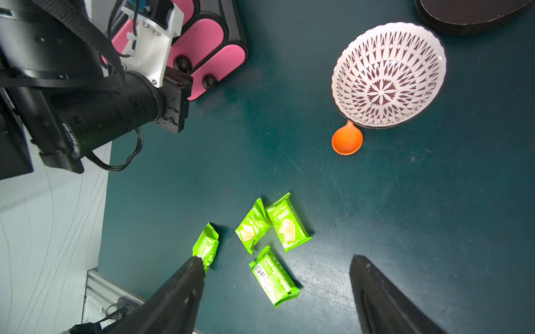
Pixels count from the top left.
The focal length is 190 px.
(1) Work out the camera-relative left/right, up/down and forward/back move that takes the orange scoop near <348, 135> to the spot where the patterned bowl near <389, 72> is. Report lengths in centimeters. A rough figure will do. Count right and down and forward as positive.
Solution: [+4, -7, -4]
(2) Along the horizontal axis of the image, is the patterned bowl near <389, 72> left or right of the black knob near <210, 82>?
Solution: right
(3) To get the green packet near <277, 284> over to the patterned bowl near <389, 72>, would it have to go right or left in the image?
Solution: right
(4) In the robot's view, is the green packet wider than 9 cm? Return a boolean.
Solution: False
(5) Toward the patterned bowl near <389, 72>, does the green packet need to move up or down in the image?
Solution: up
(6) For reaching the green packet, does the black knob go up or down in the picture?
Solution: down
